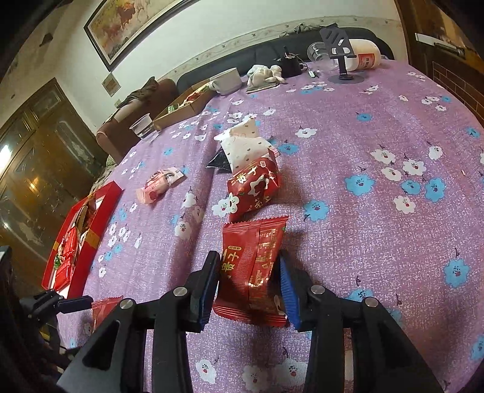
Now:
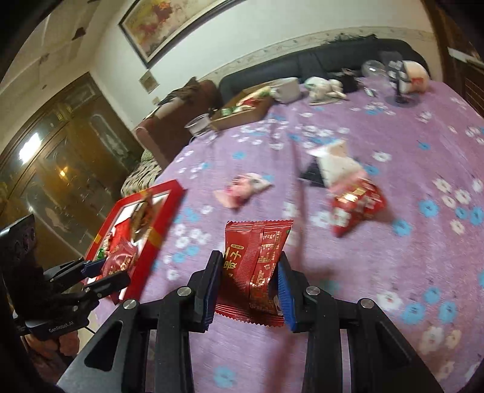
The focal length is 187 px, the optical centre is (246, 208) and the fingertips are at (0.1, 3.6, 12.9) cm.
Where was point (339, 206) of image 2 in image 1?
[231, 190]
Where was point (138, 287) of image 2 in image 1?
[79, 286]
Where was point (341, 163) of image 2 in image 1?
[245, 144]
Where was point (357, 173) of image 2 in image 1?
[262, 152]
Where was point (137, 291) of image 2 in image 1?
[79, 290]
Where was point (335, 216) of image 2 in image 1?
[230, 203]
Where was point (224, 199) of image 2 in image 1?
[142, 196]
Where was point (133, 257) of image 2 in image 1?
[73, 258]
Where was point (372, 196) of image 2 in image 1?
[267, 174]
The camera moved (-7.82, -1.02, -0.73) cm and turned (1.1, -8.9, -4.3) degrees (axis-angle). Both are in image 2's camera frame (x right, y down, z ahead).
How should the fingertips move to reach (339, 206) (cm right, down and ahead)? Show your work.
Match in image 1: (231, 190)
Lens distortion: too large to triangulate
Depth ≈ 16.7 cm
Right of the camera ≈ 9.1 cm
Down from the camera ≈ -0.2 cm
From the fingertips = (right, down, depth) - fingertips = (9.1, -0.2, 16.7) - (0.1, 3.6, 12.9) = (9.0, -3.8, 3.8) cm
Between the fingers? no
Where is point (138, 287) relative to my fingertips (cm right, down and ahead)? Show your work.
Match in image 1: (79, 286)
Lens distortion: too large to triangulate
Depth ≈ 23.3 cm
Right of the camera ≈ -16.6 cm
Down from the camera ≈ 12.1 cm
From the fingertips = (right, down, depth) - fingertips = (-16.6, 12.1, 23.3) - (0.1, 3.6, 12.9) = (-16.7, 8.5, 10.4) cm
Between the fingers? no
